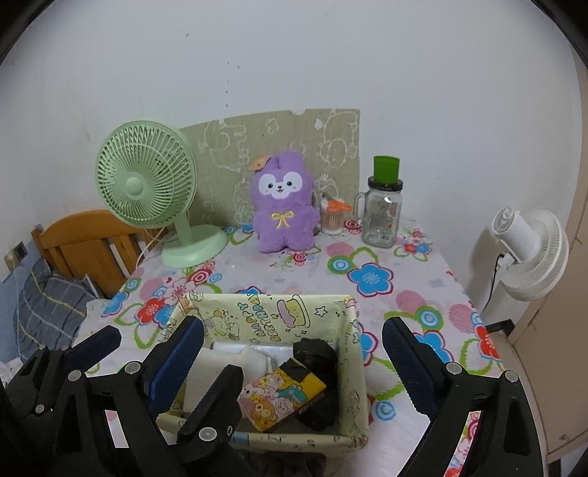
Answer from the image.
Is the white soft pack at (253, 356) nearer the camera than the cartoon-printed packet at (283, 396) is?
no
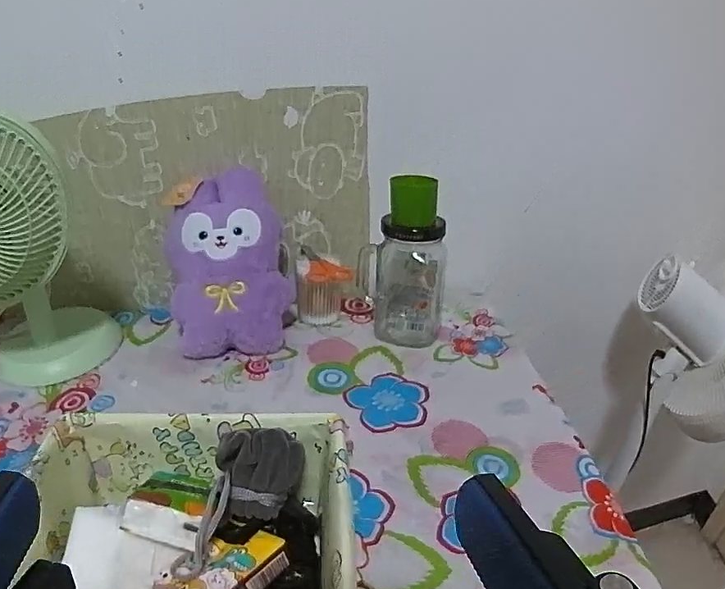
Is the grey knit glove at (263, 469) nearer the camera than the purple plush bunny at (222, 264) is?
yes
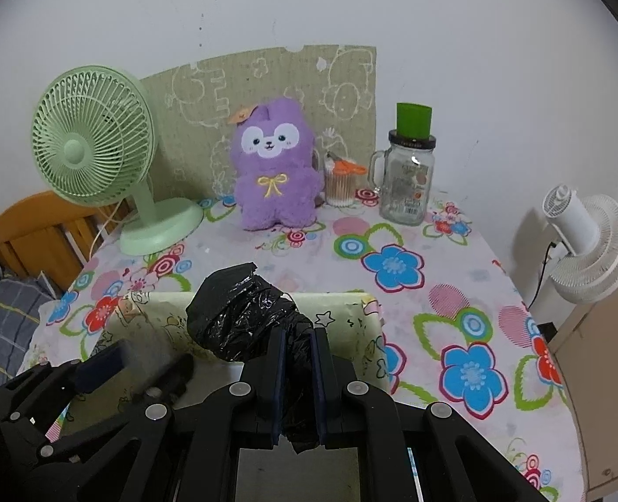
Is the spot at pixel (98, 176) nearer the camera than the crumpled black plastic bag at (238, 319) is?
no
